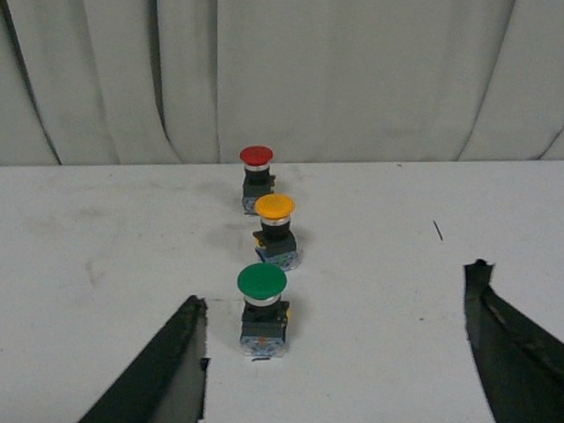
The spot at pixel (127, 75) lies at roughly 0.599 m from the camera.
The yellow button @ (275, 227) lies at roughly 0.478 m from the camera.
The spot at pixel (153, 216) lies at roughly 0.596 m from the camera.
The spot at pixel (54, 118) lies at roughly 0.644 m from the camera.
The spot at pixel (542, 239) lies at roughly 0.558 m from the camera.
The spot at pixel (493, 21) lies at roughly 0.568 m from the camera.
